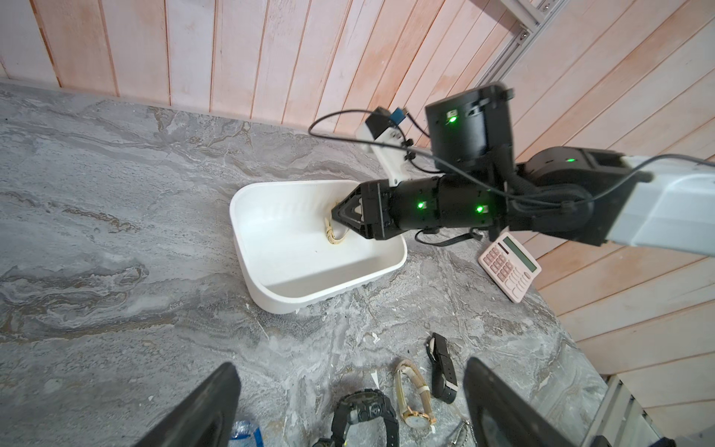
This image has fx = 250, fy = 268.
If the white storage box at (296, 269) were slid to the cream watch, which way would it move in the image, down or up?
down

Gripper needs to line up with the cream watch. Right or left?
right

If we want the gripper closer to the white storage box at (296, 269), do we nudge it right or left?
left

